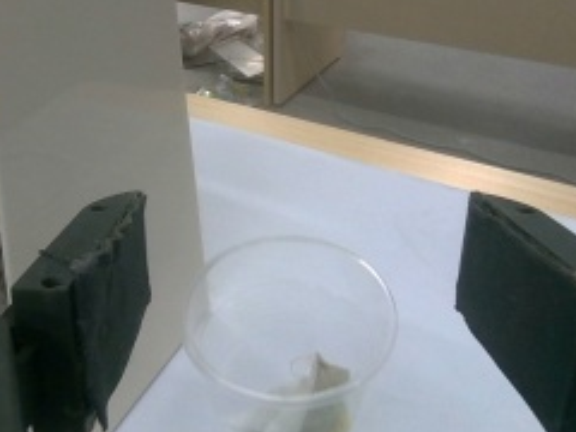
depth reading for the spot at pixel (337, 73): 6.9 feet
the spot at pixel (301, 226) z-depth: 1.1 feet
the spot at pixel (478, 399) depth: 0.8 feet
